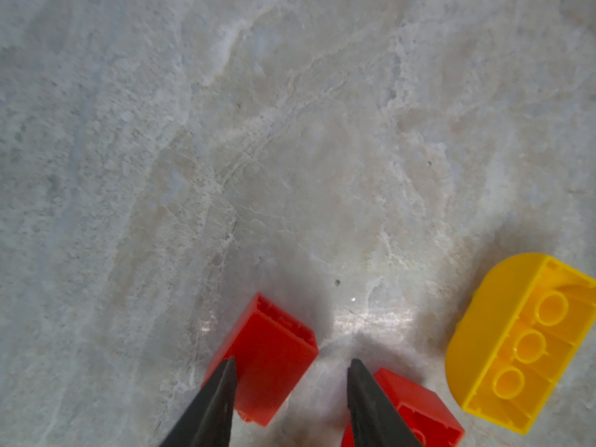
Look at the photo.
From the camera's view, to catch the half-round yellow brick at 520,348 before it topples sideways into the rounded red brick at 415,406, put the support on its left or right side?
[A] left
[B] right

A

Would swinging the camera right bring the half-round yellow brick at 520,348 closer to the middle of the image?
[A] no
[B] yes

B

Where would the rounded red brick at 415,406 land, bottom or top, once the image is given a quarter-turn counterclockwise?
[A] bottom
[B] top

B

